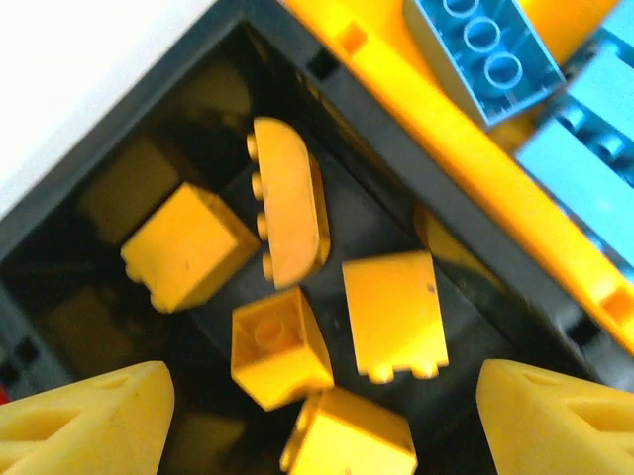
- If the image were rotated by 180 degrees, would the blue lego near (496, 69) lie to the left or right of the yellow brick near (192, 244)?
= left
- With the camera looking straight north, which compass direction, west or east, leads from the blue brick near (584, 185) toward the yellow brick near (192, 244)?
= west
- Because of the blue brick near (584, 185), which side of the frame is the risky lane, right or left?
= right
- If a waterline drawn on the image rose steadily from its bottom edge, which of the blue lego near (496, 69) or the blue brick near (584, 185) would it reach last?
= the blue lego
